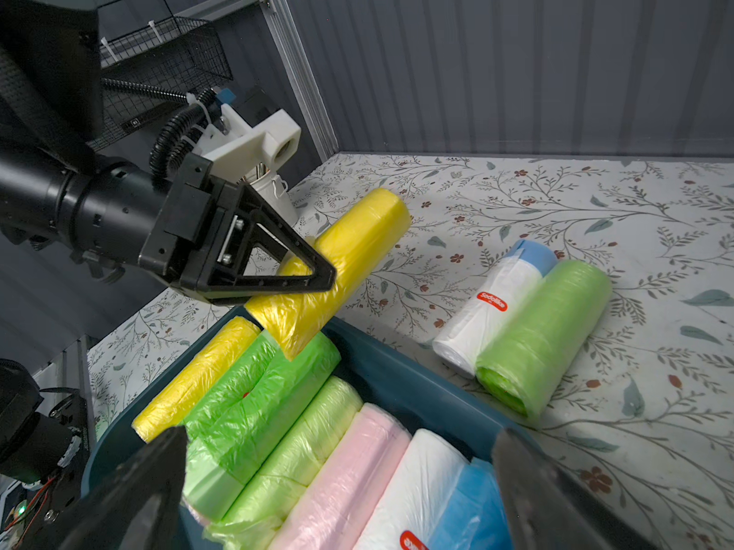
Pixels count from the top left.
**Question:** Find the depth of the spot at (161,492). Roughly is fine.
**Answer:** Around 8 centimetres

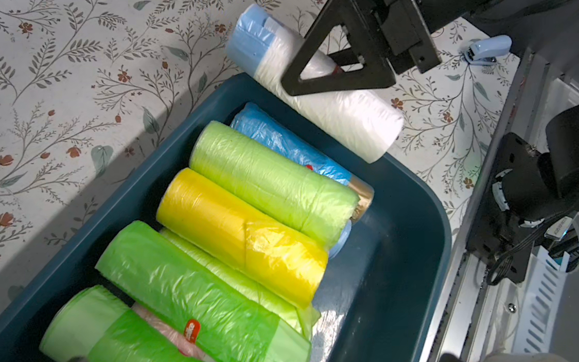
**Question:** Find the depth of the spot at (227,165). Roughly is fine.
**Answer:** Around 27 centimetres

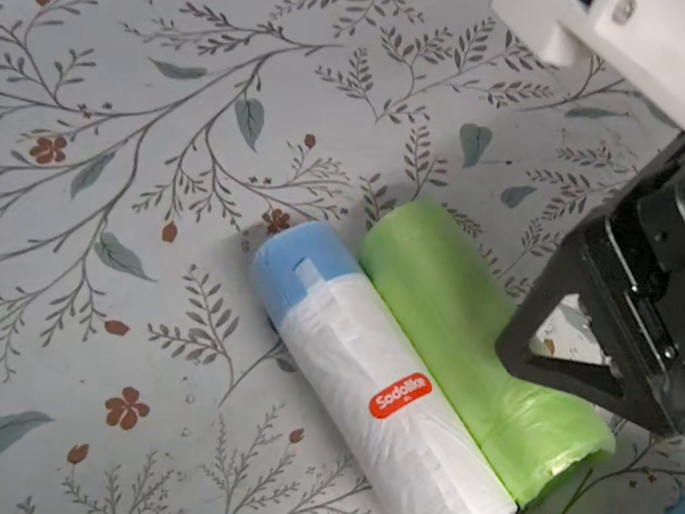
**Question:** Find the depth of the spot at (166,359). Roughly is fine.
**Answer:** Around 32 centimetres

